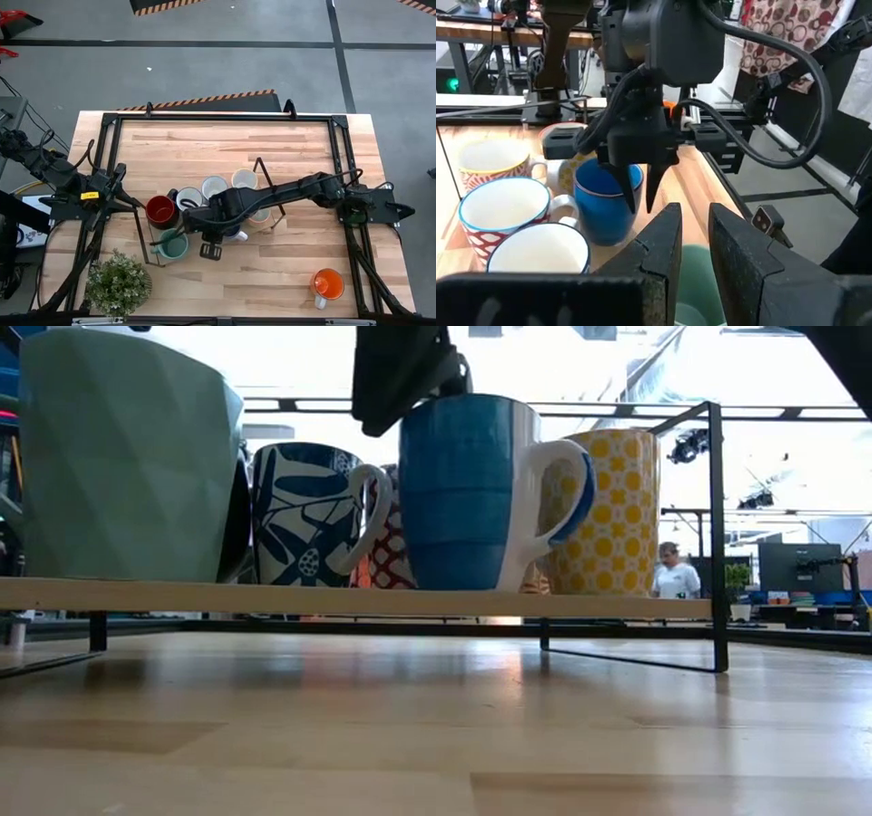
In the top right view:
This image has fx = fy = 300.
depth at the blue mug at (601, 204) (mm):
357
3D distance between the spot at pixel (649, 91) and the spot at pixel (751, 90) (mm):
728
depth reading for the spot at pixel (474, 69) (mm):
1831
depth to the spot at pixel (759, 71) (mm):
2952
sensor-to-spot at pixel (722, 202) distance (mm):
583
